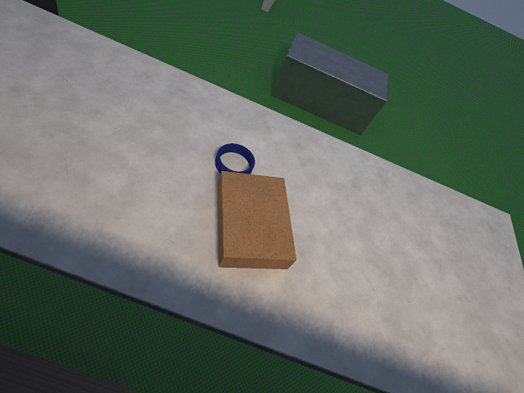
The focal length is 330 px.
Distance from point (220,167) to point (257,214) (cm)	15.6
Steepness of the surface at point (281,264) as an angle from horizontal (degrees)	90
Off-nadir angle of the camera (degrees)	38
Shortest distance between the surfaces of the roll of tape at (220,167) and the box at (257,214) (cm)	1.6
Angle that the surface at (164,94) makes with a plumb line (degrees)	90
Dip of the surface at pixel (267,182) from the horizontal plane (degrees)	0
